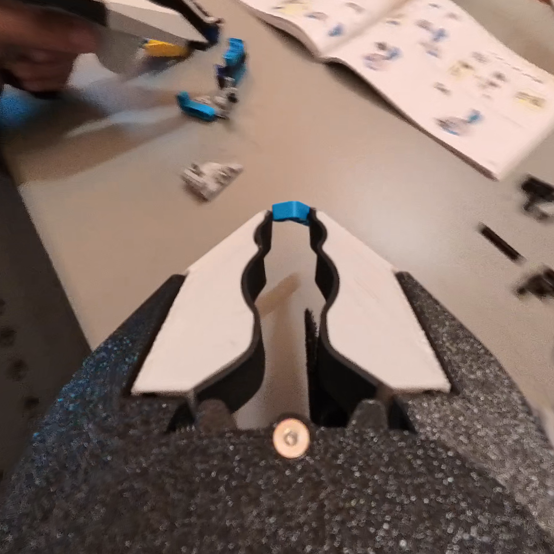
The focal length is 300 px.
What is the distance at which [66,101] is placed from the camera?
0.270 metres

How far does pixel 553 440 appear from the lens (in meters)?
0.156

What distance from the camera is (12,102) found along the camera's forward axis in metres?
0.273

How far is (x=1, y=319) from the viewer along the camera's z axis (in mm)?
190

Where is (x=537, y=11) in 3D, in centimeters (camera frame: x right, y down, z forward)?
(25.7, -26.2, 25.6)

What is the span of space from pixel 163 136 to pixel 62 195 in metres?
0.089

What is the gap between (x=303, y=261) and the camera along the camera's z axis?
0.205 meters

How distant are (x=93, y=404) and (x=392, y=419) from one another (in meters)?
0.061

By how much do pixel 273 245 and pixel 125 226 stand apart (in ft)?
0.360

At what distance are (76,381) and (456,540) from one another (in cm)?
7.3

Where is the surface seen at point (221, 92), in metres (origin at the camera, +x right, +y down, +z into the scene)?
(-0.049, -0.165, 0.257)

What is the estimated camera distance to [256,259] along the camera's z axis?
101 millimetres

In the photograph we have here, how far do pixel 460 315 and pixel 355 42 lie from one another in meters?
0.247

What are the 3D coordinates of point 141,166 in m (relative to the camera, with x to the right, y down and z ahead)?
(-0.107, -0.090, 0.241)

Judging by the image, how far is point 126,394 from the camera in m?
0.067

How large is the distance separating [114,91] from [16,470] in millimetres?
281

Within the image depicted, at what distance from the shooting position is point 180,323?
0.081m

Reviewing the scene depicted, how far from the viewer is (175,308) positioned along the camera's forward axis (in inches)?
3.37
